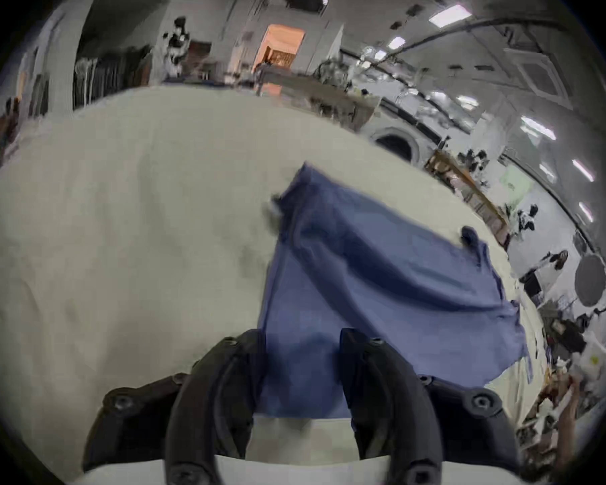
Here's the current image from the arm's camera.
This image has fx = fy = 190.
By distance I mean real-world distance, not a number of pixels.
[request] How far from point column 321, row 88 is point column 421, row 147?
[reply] 85.7cm.
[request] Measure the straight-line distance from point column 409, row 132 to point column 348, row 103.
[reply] 49.9cm.
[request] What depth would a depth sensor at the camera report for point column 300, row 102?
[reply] 150.0cm.
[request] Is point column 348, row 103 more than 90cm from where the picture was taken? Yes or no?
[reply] Yes.
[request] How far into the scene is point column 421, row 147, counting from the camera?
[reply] 117.2cm.
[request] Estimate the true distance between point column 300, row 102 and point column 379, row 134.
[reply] 84.6cm.
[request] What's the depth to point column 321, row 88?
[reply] 107.6cm.
